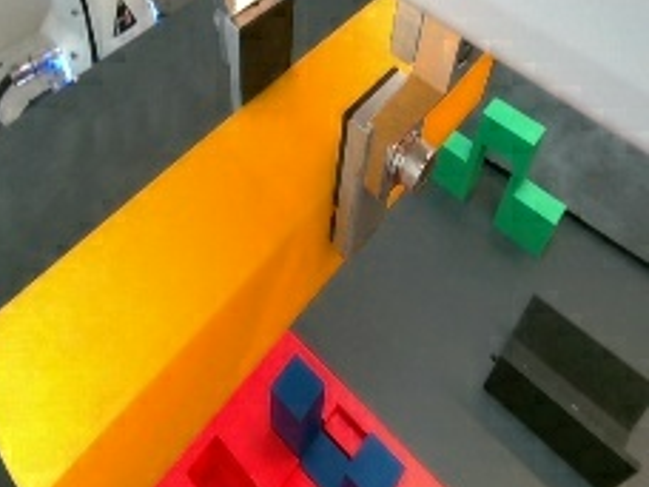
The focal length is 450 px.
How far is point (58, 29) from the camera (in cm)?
57.6
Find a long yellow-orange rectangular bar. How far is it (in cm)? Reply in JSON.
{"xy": [98, 374], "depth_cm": 10.7}
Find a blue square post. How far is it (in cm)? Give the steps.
Location: (297, 394)
Edges: (271, 408), (323, 408)
Size in the image = 323 - 271 = 52 px
True size ≈ 3.9 cm
Depth = focal length * true size / size in the image = 450 * 3.9 / 52 = 33.8 cm
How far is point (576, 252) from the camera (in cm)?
52.5
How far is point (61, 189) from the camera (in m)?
0.418
